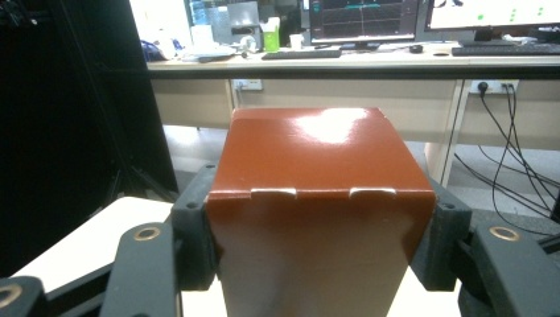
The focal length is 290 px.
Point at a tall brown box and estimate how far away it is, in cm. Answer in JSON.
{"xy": [321, 197], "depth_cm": 6.8}
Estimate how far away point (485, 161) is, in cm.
186.5
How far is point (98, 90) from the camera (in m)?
1.280
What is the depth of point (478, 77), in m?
0.902
